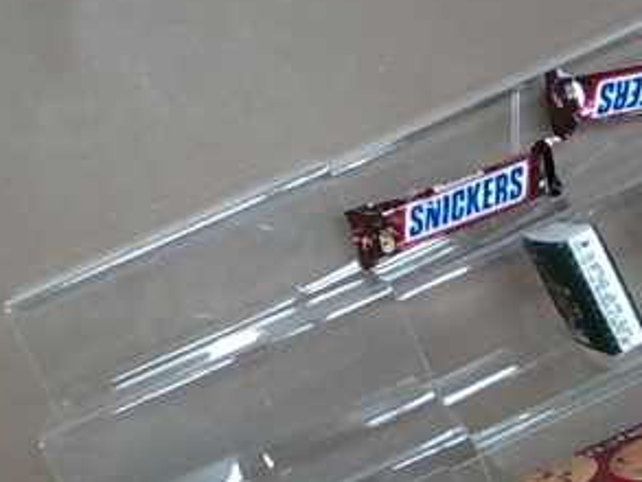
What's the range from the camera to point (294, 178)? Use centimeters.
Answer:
About 57.4 centimeters.
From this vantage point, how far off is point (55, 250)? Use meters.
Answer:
About 0.565 meters.
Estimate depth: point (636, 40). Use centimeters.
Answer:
About 59.0 centimeters.
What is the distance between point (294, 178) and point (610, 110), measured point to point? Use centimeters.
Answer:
About 20.3 centimeters.
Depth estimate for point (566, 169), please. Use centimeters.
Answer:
About 58.4 centimeters.
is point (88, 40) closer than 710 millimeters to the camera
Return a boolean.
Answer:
True
